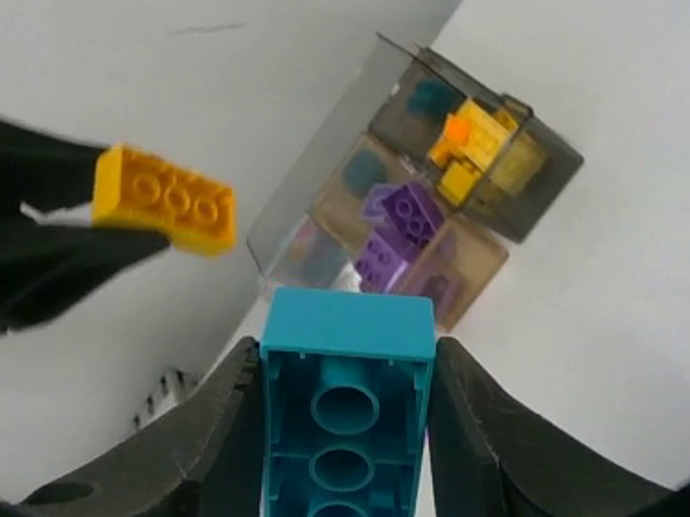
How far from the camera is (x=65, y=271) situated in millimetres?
321

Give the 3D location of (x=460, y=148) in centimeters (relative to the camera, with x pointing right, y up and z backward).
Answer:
(8.4, 8.0, -52.3)

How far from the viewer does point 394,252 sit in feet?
1.590

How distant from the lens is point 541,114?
53.0cm

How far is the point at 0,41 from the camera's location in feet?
2.103

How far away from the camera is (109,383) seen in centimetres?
83.6

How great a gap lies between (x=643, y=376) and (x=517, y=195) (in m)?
0.144

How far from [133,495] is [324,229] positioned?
1.743ft

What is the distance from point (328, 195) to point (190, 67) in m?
0.219

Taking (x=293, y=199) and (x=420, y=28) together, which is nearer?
(x=293, y=199)

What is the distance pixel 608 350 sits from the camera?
0.409 m

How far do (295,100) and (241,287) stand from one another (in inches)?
8.86

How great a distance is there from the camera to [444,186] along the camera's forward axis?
51.8 cm

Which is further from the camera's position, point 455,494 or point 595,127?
point 595,127

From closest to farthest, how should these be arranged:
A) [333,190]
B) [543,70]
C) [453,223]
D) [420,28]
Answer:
[453,223]
[543,70]
[333,190]
[420,28]

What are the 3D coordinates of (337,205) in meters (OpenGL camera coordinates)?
(-0.006, 0.045, -0.609)

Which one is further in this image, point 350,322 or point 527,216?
point 527,216

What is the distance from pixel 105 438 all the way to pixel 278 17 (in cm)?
52.7

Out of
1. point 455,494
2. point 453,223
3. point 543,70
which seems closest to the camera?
point 455,494

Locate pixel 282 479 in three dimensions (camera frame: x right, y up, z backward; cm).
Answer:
(-1.3, -4.5, -14.9)

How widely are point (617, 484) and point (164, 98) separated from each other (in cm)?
69.5

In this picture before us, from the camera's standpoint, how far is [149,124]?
2.359 ft

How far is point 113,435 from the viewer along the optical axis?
0.868 meters
